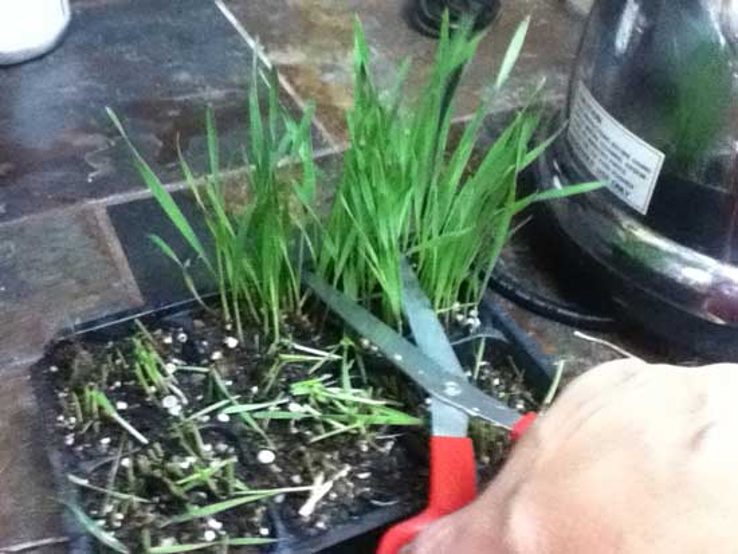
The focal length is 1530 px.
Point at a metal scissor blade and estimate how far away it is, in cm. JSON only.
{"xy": [413, 358], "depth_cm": 52.7}
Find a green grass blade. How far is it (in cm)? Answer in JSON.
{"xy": [161, 195], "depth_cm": 55.0}
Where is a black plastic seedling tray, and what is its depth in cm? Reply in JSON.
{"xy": [286, 539], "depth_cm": 50.0}
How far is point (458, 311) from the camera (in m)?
0.581
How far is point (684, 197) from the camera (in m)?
0.583
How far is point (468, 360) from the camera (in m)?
0.568
